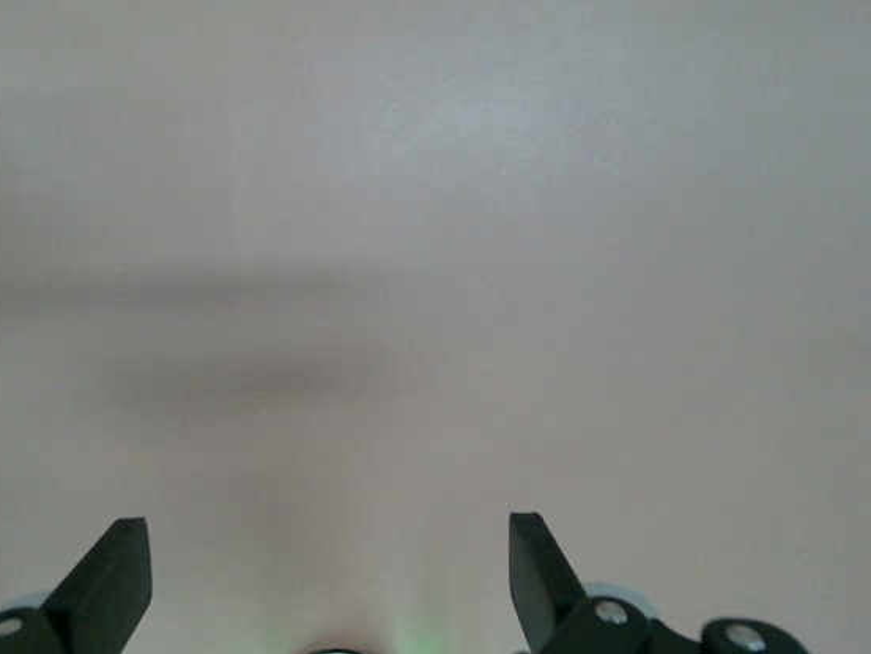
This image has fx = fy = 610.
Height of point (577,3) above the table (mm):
0
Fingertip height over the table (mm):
471
